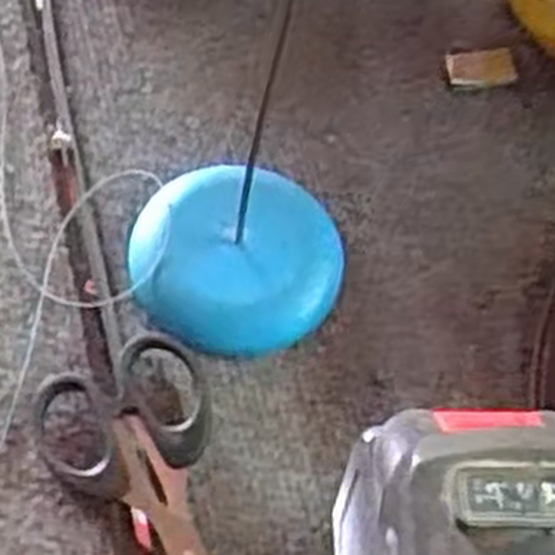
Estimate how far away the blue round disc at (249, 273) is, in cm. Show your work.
Opposite edges: (126, 261), (345, 261)
Actual span ≈ 9.0 cm
Apparent span = 345 − 126 = 219 px
Focal length ≈ 1130 px
Depth = focal length × actual span ÷ apparent span = 1130 × 9.0 ÷ 219 = 46.4 cm
